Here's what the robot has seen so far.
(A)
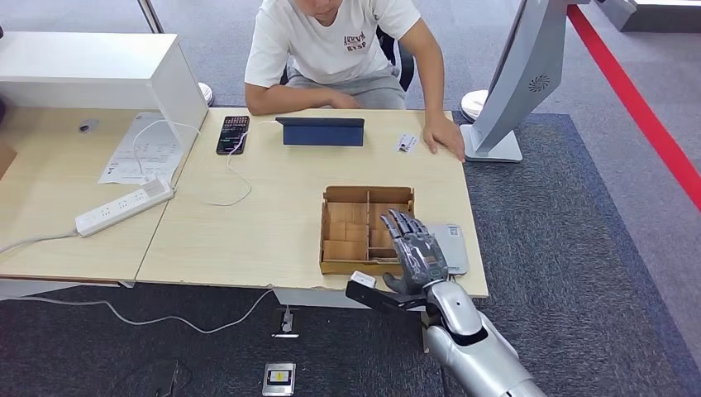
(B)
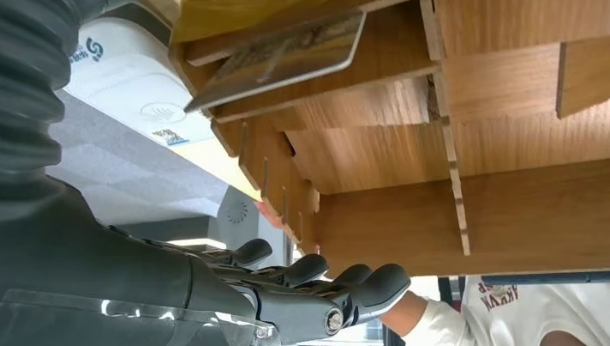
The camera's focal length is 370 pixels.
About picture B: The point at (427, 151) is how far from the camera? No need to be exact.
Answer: 22 cm from the camera.
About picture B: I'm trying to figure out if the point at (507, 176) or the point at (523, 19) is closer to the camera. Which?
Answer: That would be the point at (523, 19).
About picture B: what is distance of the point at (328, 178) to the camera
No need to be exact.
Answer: Somewhere near 26 cm.
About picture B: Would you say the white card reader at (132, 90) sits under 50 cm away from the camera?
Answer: Yes.
